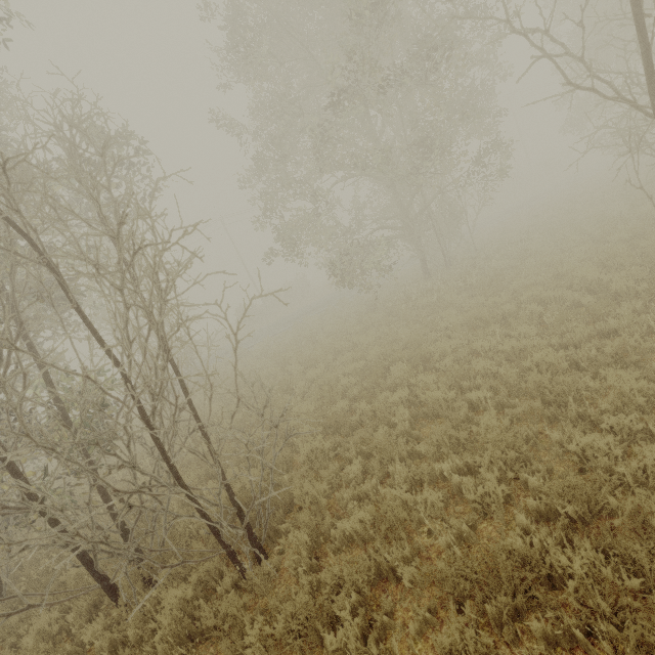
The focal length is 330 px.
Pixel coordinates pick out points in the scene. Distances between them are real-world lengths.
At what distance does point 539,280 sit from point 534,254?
2932 millimetres

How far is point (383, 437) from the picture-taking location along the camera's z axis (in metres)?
5.54

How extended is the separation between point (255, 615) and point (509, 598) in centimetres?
296

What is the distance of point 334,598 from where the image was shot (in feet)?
11.8

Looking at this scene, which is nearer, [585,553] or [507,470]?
[585,553]

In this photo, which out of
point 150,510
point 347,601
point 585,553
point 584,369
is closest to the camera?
point 585,553

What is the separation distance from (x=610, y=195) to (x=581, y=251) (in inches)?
333

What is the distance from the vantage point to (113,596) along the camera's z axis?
478cm

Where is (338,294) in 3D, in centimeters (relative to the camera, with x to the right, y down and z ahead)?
(90, -278, 2739)

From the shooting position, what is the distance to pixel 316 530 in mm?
4926

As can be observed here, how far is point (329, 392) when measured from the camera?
8.46 m

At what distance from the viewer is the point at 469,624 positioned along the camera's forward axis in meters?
2.95

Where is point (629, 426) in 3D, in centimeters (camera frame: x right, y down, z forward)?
(385, 126, 417)

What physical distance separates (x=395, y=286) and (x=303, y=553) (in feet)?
52.9

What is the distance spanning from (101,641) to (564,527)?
6065 millimetres

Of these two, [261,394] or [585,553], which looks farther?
[261,394]

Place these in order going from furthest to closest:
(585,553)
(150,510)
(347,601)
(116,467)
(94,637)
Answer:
1. (94,637)
2. (150,510)
3. (116,467)
4. (347,601)
5. (585,553)

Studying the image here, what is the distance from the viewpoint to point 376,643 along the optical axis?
327 cm

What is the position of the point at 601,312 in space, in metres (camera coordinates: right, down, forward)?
(5.57, -0.30, 6.67)

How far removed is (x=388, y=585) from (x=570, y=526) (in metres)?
2.13

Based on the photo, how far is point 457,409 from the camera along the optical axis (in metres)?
6.05

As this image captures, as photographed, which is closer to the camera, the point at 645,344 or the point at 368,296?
the point at 645,344

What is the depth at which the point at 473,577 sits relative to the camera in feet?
10.5
